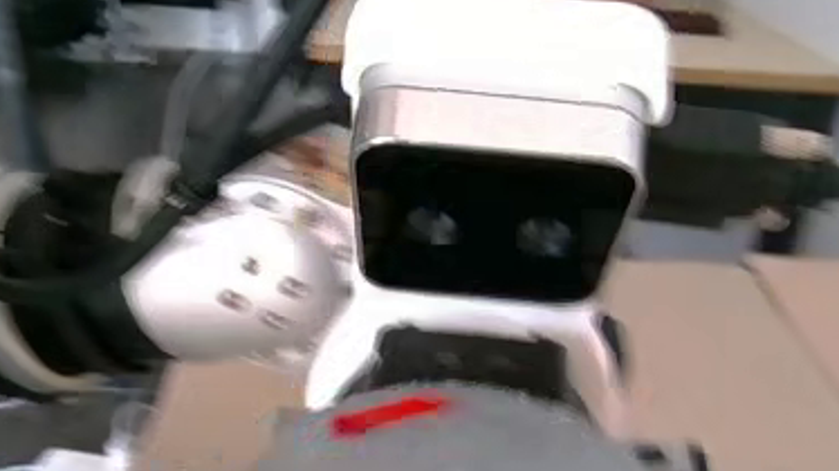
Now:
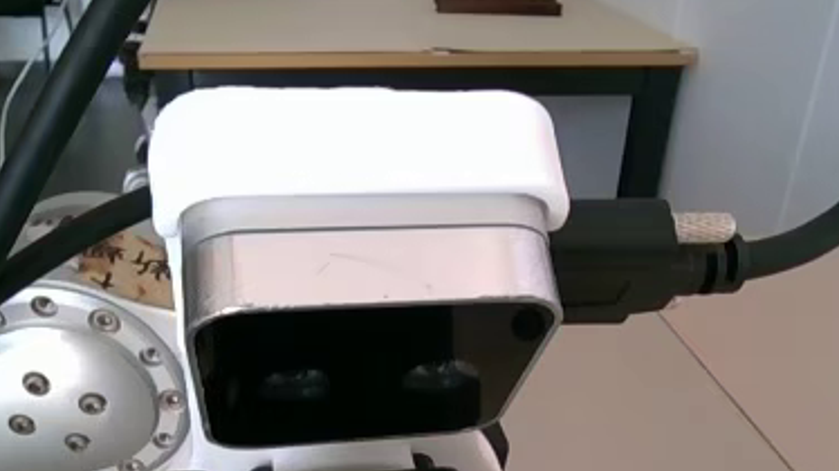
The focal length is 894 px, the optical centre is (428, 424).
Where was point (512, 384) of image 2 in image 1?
moved
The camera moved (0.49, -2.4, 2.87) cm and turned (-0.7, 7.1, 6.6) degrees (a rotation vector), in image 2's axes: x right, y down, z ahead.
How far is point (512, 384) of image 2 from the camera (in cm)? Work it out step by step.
In image 1: it moved, so can't triangulate
Depth ≈ 11.6 cm
